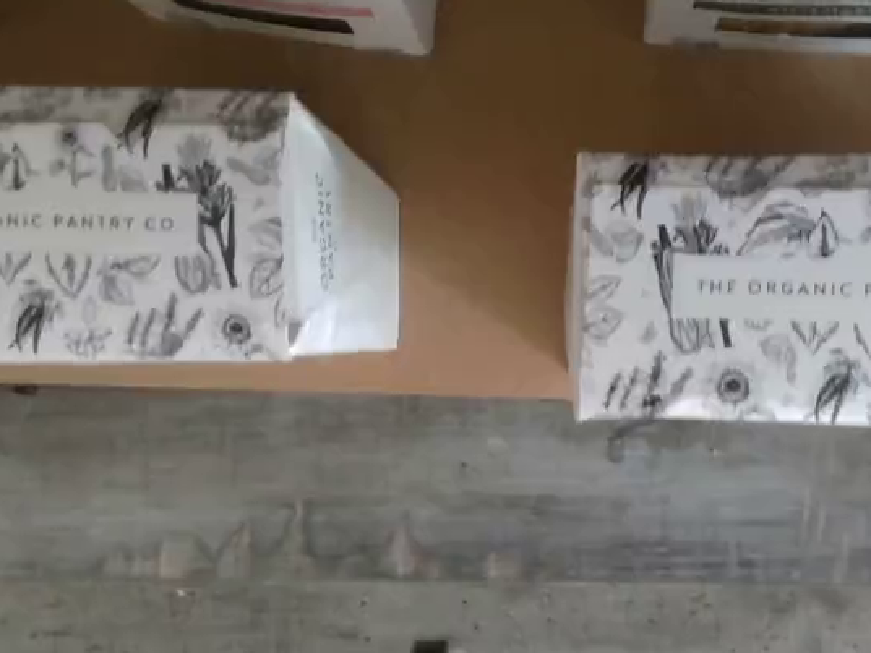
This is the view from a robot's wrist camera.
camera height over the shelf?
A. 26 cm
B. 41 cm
B
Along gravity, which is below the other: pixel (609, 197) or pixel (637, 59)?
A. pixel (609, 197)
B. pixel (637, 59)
B
